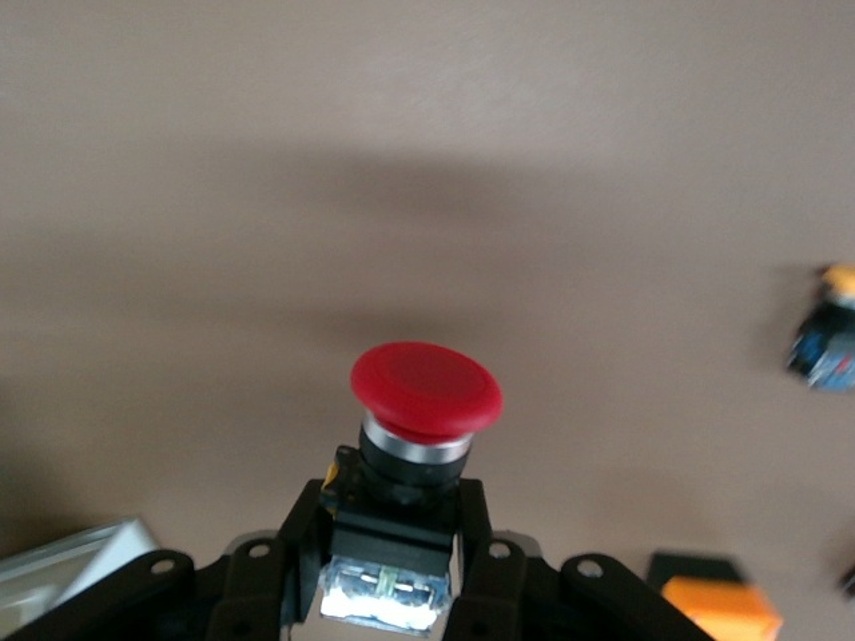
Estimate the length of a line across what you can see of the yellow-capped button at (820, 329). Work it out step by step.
True size ≈ 8.2 cm
Edges: (820, 270), (820, 390)
Size in pixels = 390 − 270 = 120 px
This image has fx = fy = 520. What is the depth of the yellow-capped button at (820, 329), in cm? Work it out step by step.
Depth = focal length × true size / size in pixels = 520 × 8.2 / 120 = 35.5 cm
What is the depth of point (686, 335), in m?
0.367
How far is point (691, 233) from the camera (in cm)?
34.2
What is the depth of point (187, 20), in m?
0.308
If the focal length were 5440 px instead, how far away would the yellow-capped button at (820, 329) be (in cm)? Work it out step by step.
Depth = focal length × true size / size in pixels = 5440 × 8.2 / 120 = 371.7 cm
